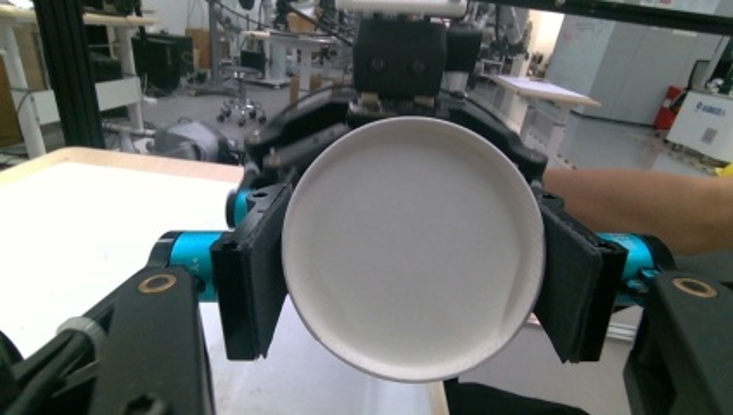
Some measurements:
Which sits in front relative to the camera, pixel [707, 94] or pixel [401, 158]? Pixel [401, 158].
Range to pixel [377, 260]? 8.2 cm.
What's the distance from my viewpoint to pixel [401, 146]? 8.4 cm.
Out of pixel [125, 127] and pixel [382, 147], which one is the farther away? Pixel [125, 127].
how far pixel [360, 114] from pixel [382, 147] 9.7 cm.
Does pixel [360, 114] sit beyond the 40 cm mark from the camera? Nope.
